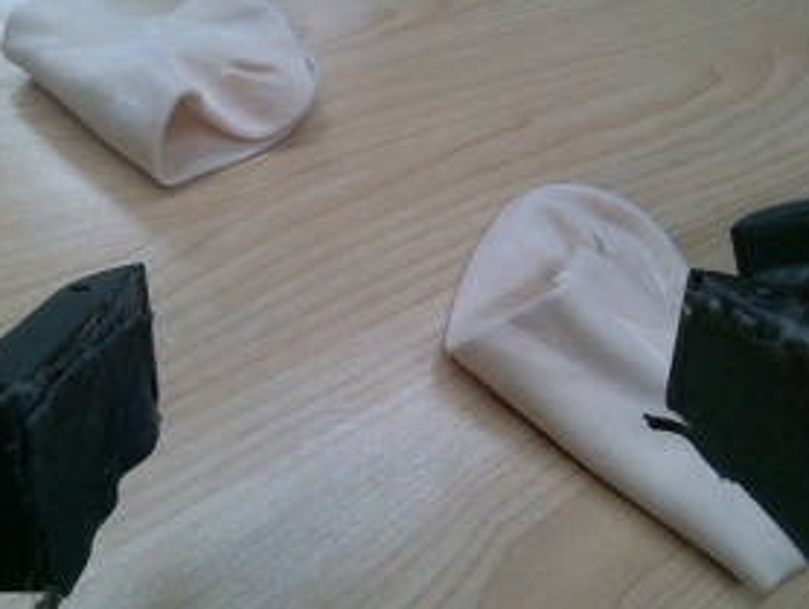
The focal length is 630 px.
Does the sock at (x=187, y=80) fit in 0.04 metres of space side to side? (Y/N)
N
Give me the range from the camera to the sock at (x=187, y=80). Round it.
0.19 metres
